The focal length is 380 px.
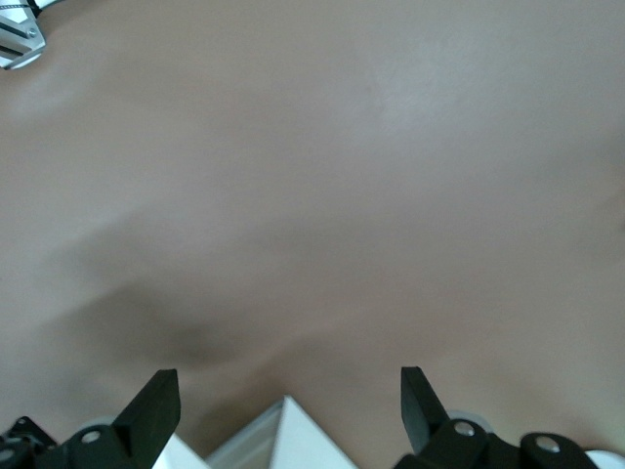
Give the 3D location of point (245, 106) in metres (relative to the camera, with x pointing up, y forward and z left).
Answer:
(0.186, 0.544, 0.100)

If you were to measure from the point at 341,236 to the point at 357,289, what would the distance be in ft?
0.285

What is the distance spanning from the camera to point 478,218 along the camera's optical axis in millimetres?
552

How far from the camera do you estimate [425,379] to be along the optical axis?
0.433 feet

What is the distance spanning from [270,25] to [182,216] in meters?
0.303

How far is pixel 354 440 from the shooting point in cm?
63.7

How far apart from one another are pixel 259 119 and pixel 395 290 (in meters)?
0.327

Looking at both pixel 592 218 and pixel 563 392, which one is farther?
pixel 563 392

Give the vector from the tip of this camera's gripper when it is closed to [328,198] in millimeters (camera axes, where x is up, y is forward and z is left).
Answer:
(115, 398, -31)

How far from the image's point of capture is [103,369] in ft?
2.105

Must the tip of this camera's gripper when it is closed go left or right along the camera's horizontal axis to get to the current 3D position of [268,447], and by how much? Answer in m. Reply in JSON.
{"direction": "left", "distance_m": 0.055}

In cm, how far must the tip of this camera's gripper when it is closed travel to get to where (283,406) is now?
48.6

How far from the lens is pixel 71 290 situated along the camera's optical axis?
0.618 meters

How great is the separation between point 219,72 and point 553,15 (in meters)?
0.456

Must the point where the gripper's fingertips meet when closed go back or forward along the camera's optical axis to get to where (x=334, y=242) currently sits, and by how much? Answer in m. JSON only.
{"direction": "forward", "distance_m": 0.410}

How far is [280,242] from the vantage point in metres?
0.579

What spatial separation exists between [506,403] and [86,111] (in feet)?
2.616

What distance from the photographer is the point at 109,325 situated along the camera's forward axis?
2.049 feet

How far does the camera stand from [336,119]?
21.22 inches

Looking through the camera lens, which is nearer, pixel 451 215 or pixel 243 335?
pixel 451 215

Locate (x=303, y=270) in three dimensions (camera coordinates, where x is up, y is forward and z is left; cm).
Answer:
(-5.3, 58.5, 1.8)

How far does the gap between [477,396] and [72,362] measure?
681 millimetres

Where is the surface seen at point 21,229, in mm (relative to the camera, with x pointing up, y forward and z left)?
(11, 603, 472)

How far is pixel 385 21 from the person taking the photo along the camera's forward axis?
0.509m

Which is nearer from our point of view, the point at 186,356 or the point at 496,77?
the point at 496,77
